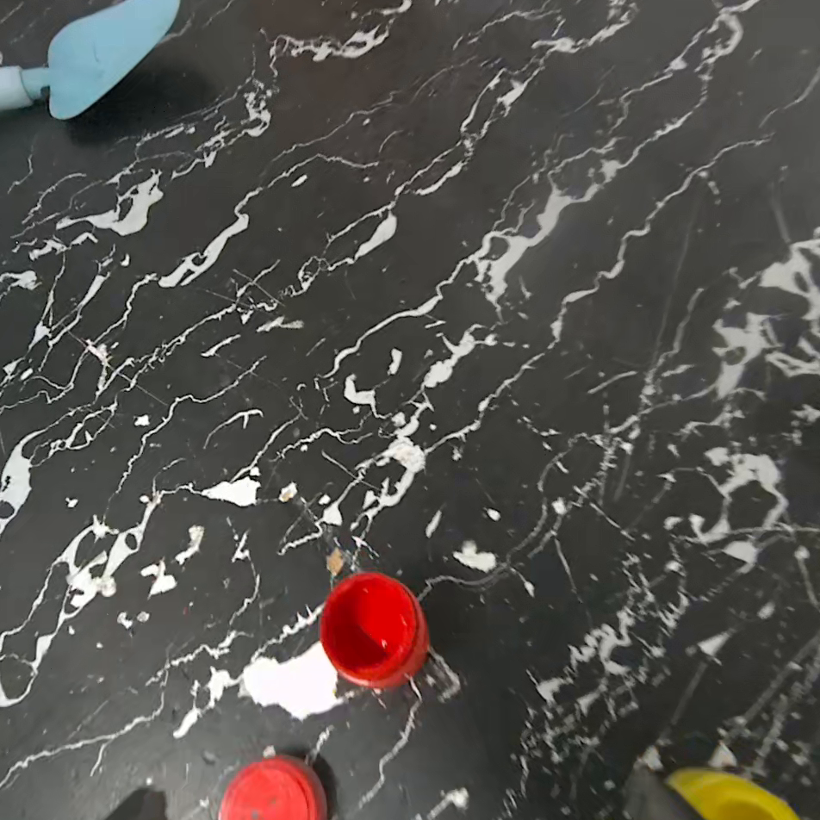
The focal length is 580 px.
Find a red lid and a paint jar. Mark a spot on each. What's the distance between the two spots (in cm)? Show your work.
Red lid: pixel (275, 793), depth ~ 18.4 cm
Paint jar: pixel (372, 628), depth ~ 19.1 cm
Difference across the image ~ 5.7 cm
Depth difference = 19.1 - 18.4 = 0.7 cm
Straight-line distance = sqrt(difference across the image**2 + depth difference**2) = sqrt(5.7**2 + 0.7**2) = 5.7 cm
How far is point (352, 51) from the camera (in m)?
0.31
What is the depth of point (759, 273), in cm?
23.4
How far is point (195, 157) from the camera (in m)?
0.30
